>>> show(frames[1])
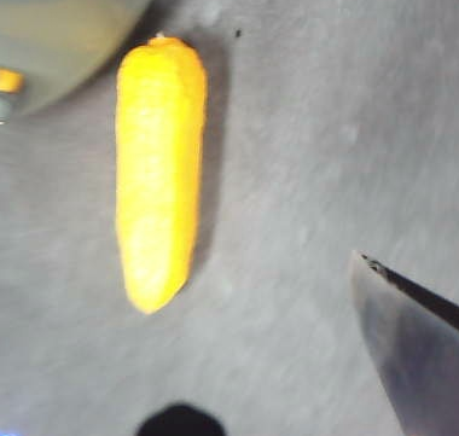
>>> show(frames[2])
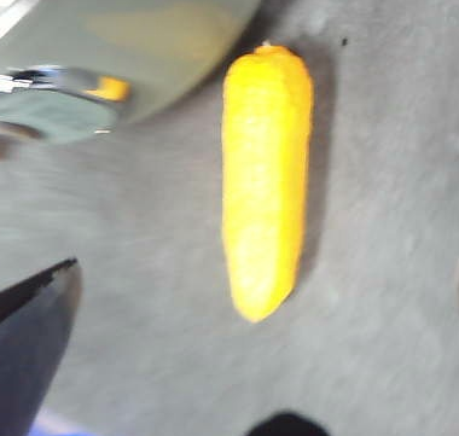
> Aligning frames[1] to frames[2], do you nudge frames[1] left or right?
right
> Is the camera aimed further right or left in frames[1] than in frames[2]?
right
